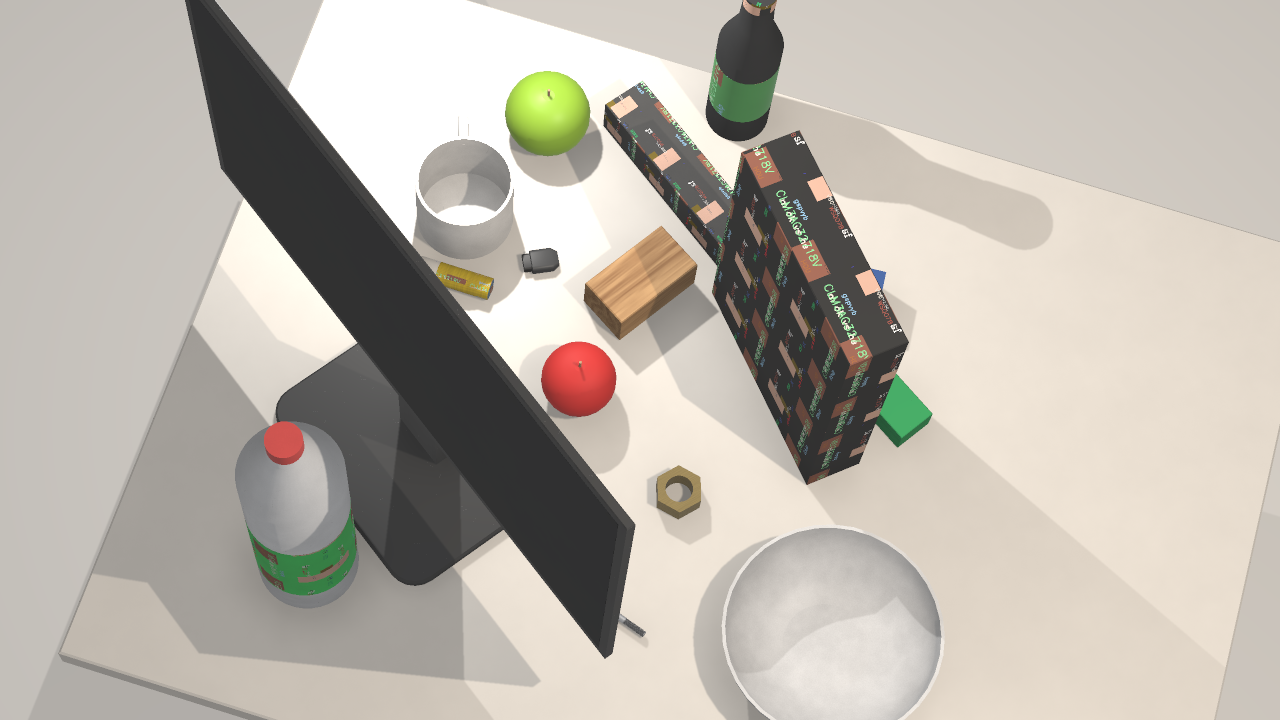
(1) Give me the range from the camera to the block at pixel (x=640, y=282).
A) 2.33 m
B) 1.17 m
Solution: A
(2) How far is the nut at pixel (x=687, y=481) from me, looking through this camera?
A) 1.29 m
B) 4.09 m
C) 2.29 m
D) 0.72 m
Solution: C
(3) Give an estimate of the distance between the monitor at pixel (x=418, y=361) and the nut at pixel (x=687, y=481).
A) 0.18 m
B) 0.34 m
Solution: B
